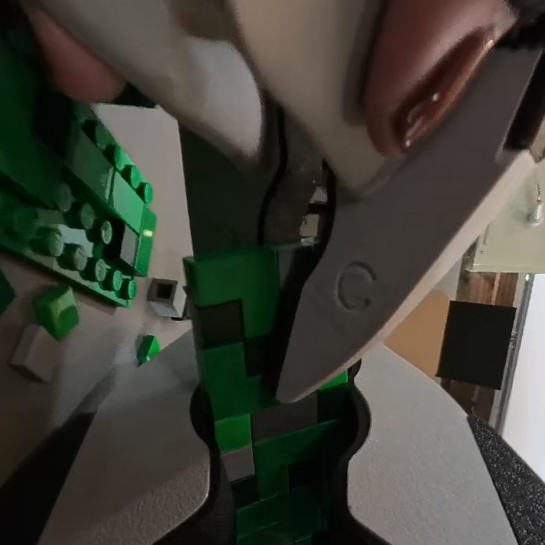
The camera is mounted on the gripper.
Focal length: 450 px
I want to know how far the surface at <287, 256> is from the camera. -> It's 86 millimeters away.
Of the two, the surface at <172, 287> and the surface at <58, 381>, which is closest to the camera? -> Looks like the surface at <58, 381>.
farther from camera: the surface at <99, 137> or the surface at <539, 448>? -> That would be the surface at <539, 448>.
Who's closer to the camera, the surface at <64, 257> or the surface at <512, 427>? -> It's the surface at <64, 257>.
